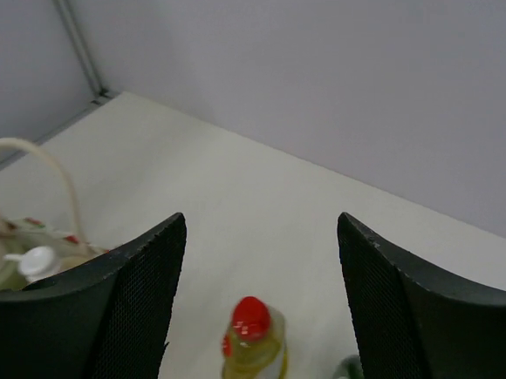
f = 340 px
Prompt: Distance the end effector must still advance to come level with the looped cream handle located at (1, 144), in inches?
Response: 5.7 inches.

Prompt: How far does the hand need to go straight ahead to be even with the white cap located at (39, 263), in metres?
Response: 0.060 metres.

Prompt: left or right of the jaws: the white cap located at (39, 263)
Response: Left.

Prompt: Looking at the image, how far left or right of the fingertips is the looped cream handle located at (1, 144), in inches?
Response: Left by 9.7 inches.

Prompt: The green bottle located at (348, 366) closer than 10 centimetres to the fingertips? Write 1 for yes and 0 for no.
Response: 0

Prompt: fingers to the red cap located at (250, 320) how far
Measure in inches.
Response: 5.2 inches.

